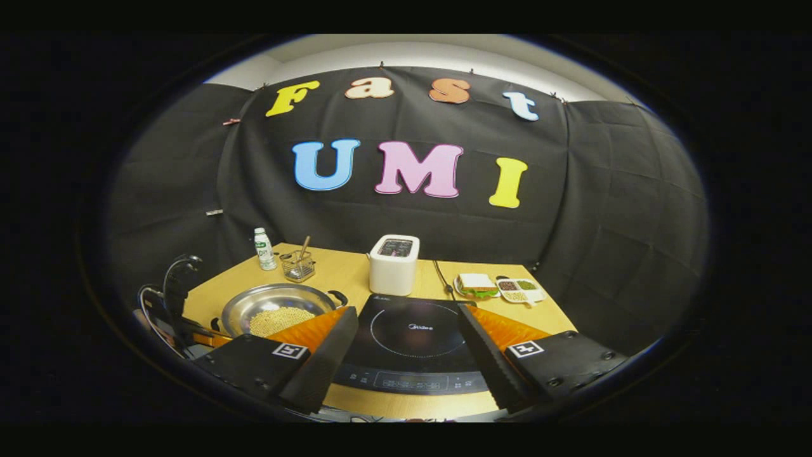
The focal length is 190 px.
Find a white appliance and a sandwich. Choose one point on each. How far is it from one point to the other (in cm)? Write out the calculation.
White appliance: at (393, 254), depth ≈ 49.3 cm
Sandwich: at (474, 286), depth ≈ 49.6 cm
Difference across the image ≈ 24.4 cm
Depth difference = 49.6 - 49.3 = 0.3 cm
Total distance = √(difference across the image² + depth difference²) = √(24.4² + 0.3²) = 24.4 cm
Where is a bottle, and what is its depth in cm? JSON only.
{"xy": [261, 238], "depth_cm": 50.1}
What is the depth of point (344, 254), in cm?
79.1
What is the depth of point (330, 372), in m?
0.073
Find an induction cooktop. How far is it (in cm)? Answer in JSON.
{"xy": [407, 357], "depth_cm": 26.8}
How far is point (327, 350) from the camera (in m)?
0.079
